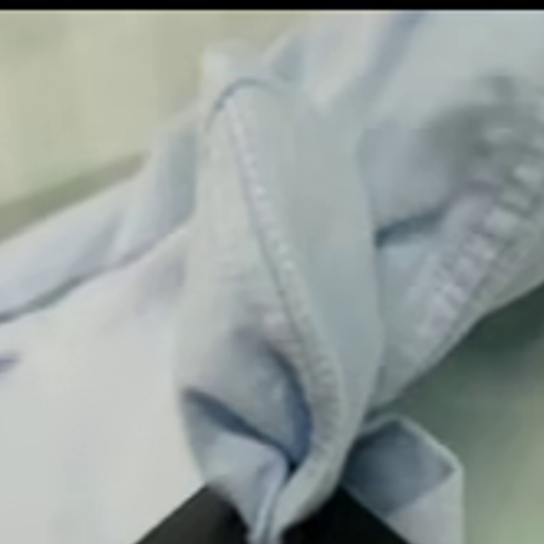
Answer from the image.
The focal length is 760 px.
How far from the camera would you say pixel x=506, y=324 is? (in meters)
about 0.170 m
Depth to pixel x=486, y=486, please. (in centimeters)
about 18.2 cm
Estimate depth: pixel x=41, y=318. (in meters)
about 0.243 m
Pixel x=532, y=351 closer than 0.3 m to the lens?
yes
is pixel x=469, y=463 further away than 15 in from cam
no
